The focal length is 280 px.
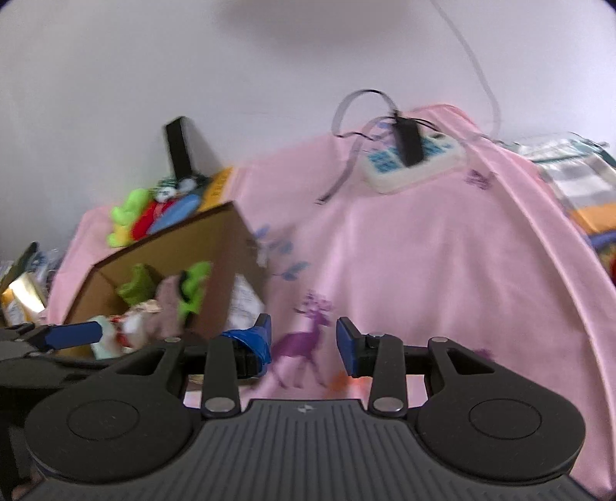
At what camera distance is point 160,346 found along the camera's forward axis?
0.260ft

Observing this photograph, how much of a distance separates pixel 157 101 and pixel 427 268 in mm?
712

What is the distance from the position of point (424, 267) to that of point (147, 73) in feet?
2.41

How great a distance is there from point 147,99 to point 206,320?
25.91 inches

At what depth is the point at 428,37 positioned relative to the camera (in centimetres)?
48.2

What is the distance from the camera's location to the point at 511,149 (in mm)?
561

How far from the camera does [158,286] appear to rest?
0.45 metres

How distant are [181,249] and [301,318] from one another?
0.21 m

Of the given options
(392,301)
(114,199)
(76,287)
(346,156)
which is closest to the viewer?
(392,301)

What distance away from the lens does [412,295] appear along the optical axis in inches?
11.21

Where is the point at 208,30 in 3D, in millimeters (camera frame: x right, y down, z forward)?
(-224, -492, 481)

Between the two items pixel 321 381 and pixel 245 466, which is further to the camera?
pixel 321 381

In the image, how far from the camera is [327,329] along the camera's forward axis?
296 mm

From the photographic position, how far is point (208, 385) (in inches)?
2.45

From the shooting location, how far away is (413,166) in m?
0.39

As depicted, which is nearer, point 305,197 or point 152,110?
point 305,197

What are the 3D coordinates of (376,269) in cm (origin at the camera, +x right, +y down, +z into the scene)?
(8.0, 2.3, 32.8)
